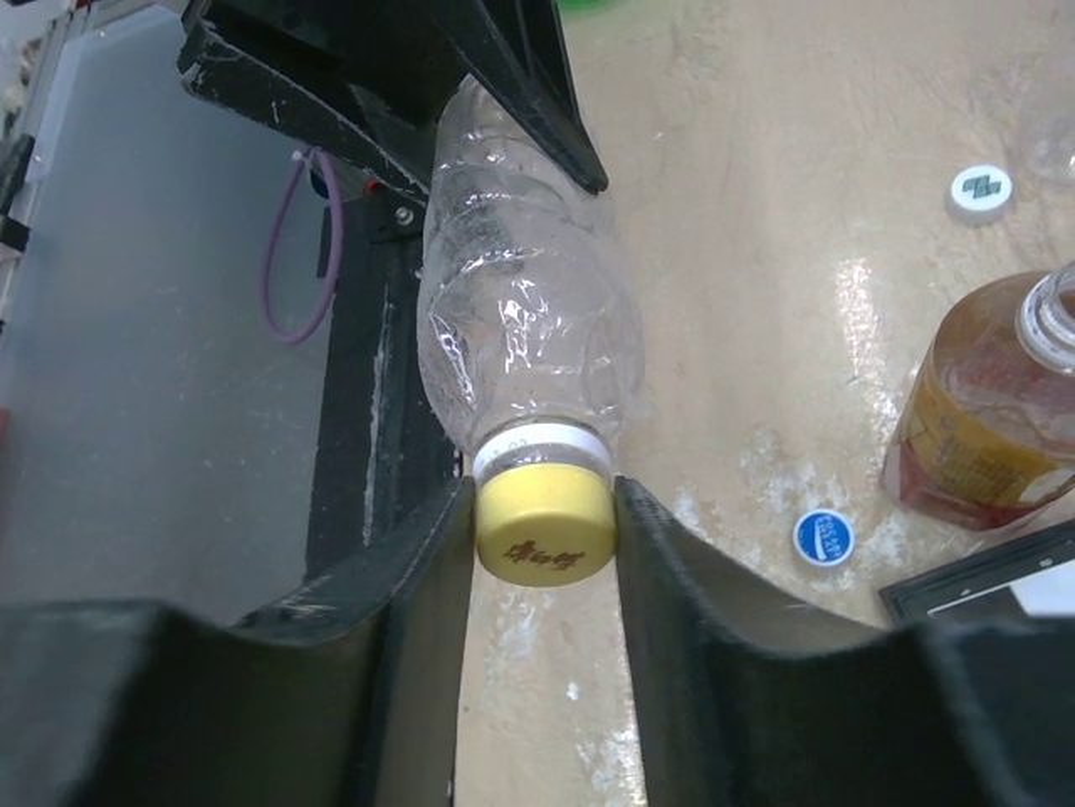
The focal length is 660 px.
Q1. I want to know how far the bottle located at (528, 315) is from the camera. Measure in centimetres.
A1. About 15.5 centimetres from the camera.

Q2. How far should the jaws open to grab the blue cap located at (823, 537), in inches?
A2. About 1.1 inches, judging by the image.

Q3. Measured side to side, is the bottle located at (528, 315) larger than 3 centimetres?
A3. yes

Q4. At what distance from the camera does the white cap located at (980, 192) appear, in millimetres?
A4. I'd say 355 millimetres.

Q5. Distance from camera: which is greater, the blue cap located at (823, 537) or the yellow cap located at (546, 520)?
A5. The more distant is the blue cap.

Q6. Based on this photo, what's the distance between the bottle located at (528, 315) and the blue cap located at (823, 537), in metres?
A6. My estimate is 0.238 metres.

